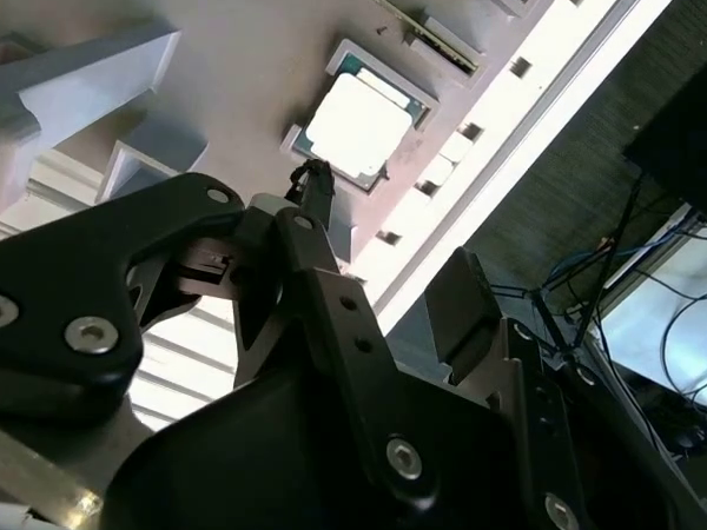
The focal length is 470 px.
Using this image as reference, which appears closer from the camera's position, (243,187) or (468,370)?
(468,370)

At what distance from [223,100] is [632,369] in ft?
4.84

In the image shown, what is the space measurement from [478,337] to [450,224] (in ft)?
0.55

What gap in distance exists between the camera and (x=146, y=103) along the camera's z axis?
24.0cm

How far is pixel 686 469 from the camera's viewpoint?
1.66 meters

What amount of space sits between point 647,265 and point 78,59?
4.277ft

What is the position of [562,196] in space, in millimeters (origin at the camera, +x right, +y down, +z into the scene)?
(535, -176, 1183)

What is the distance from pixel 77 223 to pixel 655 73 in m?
1.25

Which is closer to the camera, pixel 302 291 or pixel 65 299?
pixel 65 299

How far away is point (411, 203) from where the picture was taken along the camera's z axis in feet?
0.92

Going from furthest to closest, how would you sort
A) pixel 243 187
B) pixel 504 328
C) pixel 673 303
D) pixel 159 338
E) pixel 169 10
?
1. pixel 673 303
2. pixel 159 338
3. pixel 243 187
4. pixel 169 10
5. pixel 504 328

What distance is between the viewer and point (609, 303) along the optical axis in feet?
4.03

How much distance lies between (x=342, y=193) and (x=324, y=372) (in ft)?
0.65

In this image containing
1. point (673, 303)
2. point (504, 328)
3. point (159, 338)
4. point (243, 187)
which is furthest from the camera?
point (673, 303)

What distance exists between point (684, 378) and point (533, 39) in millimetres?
1537

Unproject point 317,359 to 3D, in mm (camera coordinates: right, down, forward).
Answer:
(-6, 17, 82)

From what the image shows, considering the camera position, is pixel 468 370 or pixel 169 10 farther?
pixel 169 10

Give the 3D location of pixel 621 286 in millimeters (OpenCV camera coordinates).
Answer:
(702, 57, 1208)

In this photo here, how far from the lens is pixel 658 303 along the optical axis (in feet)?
3.97

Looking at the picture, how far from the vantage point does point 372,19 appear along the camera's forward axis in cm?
21.8

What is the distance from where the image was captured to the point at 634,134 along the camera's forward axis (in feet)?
3.58

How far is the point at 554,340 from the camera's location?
1.05m

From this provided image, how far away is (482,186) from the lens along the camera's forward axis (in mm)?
274
